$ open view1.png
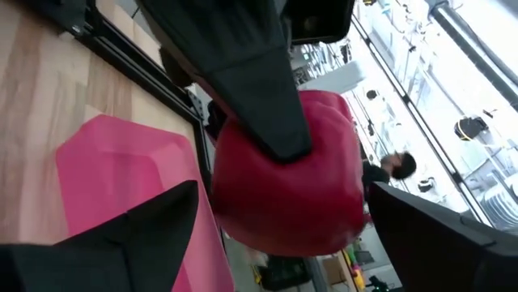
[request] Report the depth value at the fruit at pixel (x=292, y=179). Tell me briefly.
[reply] About 78 mm from the camera.
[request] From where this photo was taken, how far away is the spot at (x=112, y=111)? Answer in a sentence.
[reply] It's 391 mm away.
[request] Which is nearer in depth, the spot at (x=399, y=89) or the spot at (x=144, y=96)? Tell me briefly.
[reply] The spot at (x=144, y=96), I think.
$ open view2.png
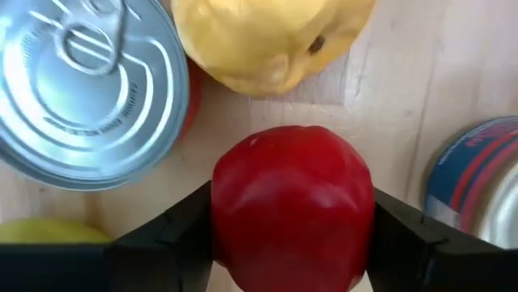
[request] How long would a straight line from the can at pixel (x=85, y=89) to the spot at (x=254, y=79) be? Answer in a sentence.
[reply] I'd say 66 mm.
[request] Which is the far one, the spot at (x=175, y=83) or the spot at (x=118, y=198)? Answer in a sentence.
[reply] The spot at (x=118, y=198) is further.
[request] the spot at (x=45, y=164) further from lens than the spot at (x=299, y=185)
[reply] yes
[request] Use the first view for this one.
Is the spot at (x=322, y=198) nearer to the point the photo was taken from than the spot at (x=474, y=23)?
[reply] yes
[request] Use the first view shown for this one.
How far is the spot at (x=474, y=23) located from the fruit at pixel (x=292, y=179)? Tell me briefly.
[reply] Close to 3793 mm.
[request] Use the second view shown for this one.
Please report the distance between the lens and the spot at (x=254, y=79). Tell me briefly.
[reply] 87 mm, roughly.
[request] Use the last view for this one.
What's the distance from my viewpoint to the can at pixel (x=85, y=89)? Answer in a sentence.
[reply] Its depth is about 100 mm.
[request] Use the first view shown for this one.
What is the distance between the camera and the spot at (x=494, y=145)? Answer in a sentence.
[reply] The depth is 2857 mm.
